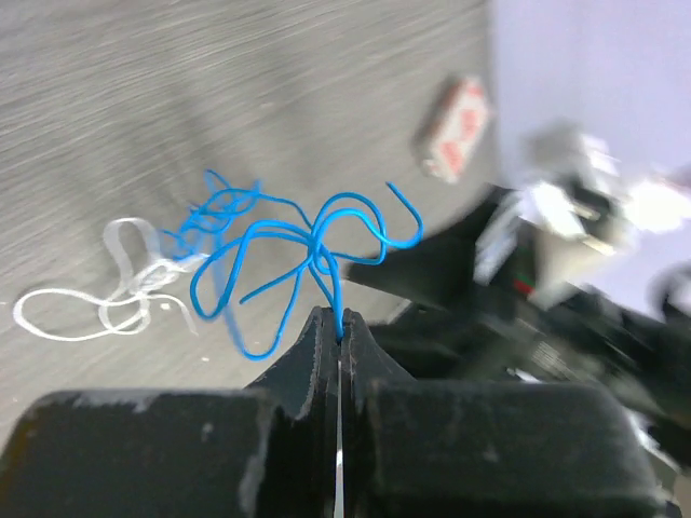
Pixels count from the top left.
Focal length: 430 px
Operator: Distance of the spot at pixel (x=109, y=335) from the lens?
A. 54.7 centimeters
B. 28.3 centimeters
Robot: B.
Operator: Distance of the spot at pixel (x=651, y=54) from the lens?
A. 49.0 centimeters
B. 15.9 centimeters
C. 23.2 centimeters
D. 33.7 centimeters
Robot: A.
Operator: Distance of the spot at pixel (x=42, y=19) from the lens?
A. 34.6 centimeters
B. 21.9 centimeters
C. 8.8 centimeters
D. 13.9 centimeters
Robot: B.
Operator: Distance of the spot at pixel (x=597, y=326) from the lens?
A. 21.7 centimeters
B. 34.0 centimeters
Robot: A.
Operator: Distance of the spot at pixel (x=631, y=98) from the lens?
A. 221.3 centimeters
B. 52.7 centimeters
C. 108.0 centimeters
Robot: B.
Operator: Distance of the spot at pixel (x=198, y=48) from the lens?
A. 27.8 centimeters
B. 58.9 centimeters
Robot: A.
